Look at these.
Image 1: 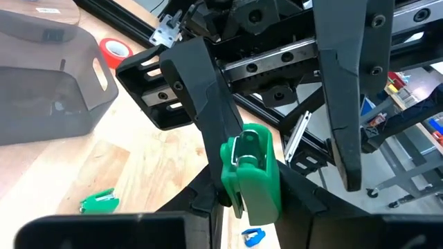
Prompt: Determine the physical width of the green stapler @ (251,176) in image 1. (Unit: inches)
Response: 0.8 in

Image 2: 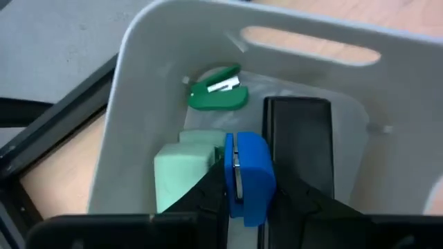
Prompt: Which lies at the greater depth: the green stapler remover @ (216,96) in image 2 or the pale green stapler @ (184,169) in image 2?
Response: the green stapler remover

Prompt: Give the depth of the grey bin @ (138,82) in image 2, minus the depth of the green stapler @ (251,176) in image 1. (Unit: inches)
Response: 1.0 in

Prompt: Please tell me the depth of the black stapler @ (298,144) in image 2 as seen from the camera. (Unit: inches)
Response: 4.2 in

